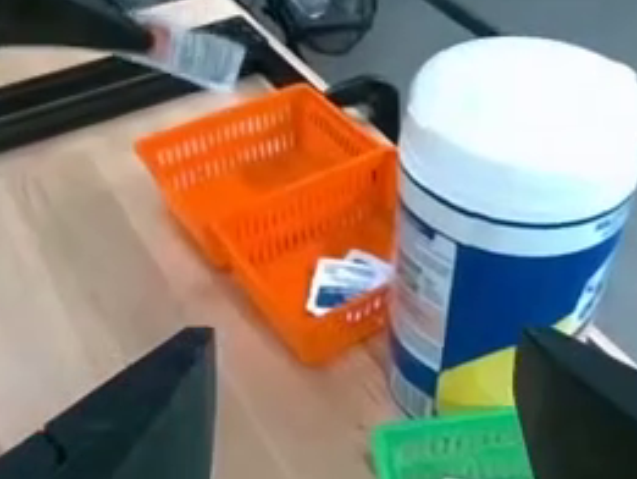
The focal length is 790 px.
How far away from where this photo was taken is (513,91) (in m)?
0.341

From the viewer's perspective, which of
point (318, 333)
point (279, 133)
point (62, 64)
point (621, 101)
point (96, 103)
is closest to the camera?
point (621, 101)

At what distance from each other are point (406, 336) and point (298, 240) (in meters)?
0.171

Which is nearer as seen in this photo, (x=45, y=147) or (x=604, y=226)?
(x=604, y=226)

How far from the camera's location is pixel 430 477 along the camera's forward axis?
421mm

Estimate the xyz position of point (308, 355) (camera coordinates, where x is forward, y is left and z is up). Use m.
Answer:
(0.491, 0.006, -0.071)

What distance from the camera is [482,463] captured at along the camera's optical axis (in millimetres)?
421

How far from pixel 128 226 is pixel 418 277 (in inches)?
11.55

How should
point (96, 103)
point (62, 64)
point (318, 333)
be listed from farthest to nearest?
point (62, 64)
point (96, 103)
point (318, 333)

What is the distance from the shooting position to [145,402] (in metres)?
0.080

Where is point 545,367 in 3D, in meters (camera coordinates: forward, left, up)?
(0.095, -0.027, -0.015)

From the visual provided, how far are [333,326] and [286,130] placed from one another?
0.223m

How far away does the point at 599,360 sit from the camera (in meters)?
0.093

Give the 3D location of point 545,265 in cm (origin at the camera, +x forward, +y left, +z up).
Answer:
(34.1, -9.7, -1.1)

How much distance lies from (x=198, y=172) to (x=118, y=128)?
0.121 meters

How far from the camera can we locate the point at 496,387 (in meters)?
0.401

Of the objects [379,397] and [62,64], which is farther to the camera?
[62,64]

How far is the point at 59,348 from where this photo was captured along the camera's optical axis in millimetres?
511

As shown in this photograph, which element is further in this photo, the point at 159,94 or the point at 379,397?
the point at 159,94

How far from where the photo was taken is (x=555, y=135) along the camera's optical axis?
12.54 inches

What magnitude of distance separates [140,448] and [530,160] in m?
0.266

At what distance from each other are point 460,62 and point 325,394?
224 mm

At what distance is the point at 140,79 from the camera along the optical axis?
729 millimetres
